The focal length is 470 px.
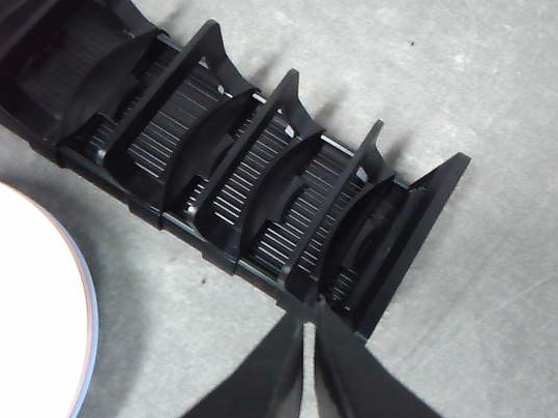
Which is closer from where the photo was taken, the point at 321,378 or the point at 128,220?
the point at 321,378

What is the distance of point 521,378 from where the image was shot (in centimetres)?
29.4

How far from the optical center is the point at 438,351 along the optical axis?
0.298 m

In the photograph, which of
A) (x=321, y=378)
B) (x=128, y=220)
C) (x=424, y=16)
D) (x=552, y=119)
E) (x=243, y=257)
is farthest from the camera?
(x=424, y=16)

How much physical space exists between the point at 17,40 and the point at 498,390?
35.0cm

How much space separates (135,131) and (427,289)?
0.208 metres

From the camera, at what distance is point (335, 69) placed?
0.353 meters

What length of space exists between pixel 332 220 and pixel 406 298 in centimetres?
7.2

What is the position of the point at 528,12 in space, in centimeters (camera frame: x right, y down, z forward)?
(20.5, -16.1, 37.3)

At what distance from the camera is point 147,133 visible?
304mm

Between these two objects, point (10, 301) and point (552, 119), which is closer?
point (10, 301)

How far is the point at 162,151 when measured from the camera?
0.305 m

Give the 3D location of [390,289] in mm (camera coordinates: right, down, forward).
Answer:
(56, 40, 231)

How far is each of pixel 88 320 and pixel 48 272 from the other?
50mm

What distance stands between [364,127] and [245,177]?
3.82 inches

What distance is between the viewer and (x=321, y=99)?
0.346 m

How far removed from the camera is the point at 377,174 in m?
0.296

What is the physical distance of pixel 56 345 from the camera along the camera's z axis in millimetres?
291

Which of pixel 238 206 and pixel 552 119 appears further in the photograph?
pixel 552 119

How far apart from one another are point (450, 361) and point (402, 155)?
0.144 metres

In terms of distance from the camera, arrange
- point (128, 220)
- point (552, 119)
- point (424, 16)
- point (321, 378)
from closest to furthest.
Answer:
point (321, 378)
point (128, 220)
point (552, 119)
point (424, 16)

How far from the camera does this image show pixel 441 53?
36.0 cm

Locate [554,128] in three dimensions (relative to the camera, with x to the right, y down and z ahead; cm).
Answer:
(20.9, -6.1, 34.4)
